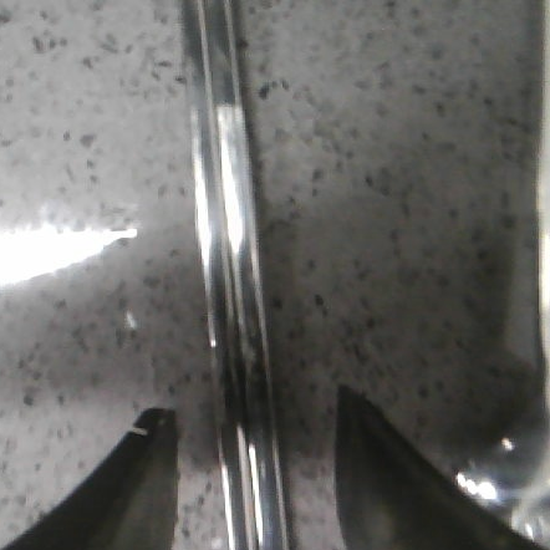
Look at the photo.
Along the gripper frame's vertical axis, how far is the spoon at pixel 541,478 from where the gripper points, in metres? In gripper coordinates, the vertical correction needed to align with the spoon at pixel 541,478 is 0.022 metres down.
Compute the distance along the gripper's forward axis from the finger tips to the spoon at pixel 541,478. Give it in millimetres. Approx. 22 millimetres.
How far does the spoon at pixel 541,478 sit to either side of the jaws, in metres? Roughly 0.065 metres to the right for the spoon at pixel 541,478.
